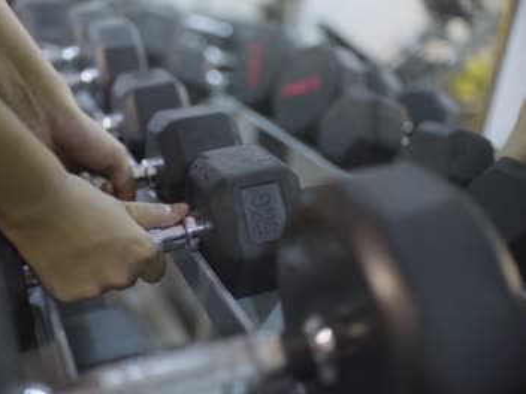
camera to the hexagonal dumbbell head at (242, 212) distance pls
575 mm.
